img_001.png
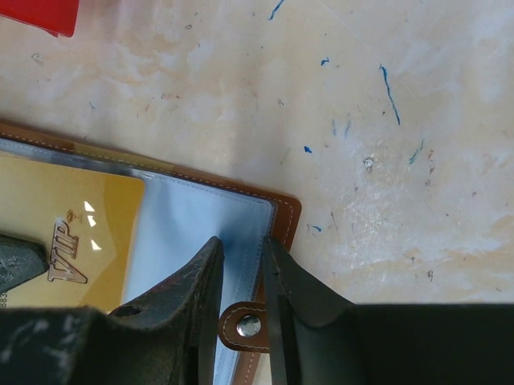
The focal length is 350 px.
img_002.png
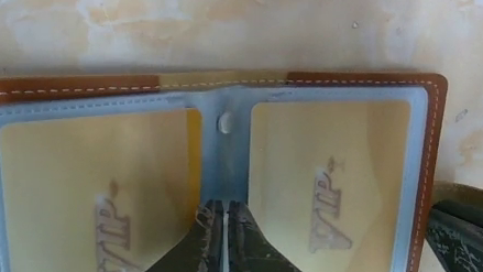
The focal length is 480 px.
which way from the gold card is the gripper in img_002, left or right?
left

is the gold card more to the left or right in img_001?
left

